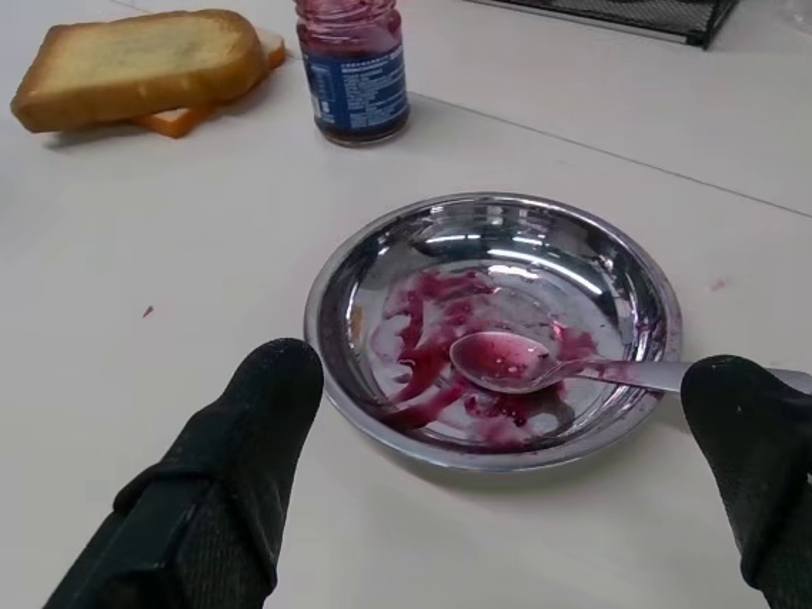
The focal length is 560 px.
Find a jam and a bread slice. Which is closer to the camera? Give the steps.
Jam: at (351, 42), depth ≈ 28.8 cm
Bread slice: at (123, 70), depth ≈ 34.2 cm
Comparison: 28.8 < 34.2
Answer: jam
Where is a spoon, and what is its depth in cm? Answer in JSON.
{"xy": [505, 362], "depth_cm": 21.7}
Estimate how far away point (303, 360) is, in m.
0.095
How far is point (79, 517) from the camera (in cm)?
18.9
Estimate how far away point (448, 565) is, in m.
0.173
